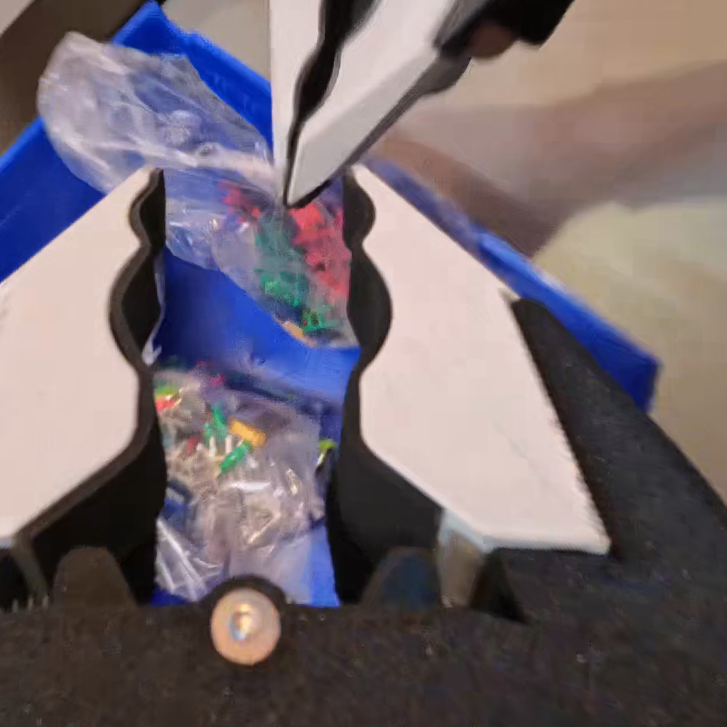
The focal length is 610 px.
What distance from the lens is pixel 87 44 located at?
16.3cm

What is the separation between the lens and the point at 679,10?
34.0 centimetres

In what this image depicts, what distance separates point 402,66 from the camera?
0.491 feet

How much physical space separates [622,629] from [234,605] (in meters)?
0.035

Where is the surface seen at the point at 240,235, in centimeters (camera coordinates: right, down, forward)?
(-4.3, -4.4, 20.0)

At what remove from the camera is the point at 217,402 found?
296mm

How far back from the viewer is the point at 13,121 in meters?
0.398

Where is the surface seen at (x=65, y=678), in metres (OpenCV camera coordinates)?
(-0.024, 0.024, 0.051)

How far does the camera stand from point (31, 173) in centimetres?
29.0

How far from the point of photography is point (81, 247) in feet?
0.313

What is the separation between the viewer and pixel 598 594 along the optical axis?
68 mm

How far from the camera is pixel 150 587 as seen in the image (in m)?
0.260

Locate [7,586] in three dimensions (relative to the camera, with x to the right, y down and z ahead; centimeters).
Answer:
(-3.6, 2.2, 6.1)
